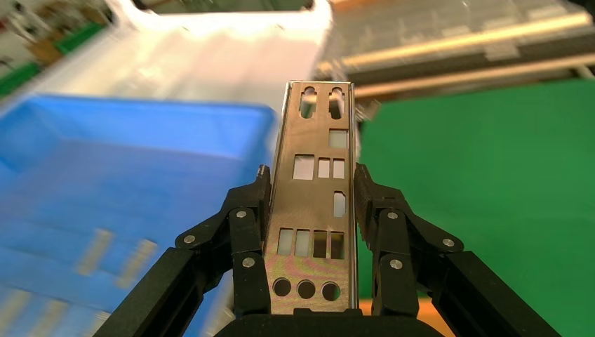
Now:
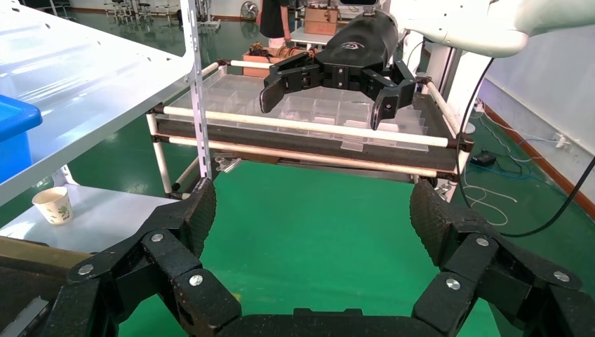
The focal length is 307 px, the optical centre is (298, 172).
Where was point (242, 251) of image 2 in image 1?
[429, 196]
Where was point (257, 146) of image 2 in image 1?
[385, 84]
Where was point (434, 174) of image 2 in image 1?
out of view
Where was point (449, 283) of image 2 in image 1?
on the gripper
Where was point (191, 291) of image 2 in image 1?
on the gripper
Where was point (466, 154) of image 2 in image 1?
out of view
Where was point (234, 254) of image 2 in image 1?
[421, 200]
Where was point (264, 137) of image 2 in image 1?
[391, 72]
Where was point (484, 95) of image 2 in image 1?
out of view
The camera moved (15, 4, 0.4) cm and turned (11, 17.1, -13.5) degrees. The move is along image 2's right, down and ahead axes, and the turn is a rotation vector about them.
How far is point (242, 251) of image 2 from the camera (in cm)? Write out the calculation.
In image 1: (429, 196)
Lens distortion: small
Without the rotation = (429, 196) rotated by (-11, -17.1, 13.5) degrees = (318, 272)
Disparity in x = 318 - 242 = 76 px
Pixels from centre = 318 - 298 = 20 px
Depth = (focal length * move right - pixels from centre * move ahead) / disparity = (307 * 15 - 20 * 0.4) / 76 = (4605 - 8) / 76 = 4597 / 76 = 60.5 cm
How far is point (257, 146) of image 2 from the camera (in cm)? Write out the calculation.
In image 1: (385, 84)
Lens distortion: small
Without the rotation = (385, 84) rotated by (-11, -17.1, 13.5) degrees = (301, 158)
Disparity in x = 301 - 257 = 44 px
Pixels from centre = 301 - 298 = 3 px
Depth = (focal length * move right - pixels from centre * move ahead) / disparity = (307 * 15 - 3 * 0.4) / 44 = (4605 - 1.2) / 44 = 4603.8 / 44 = 104.6 cm
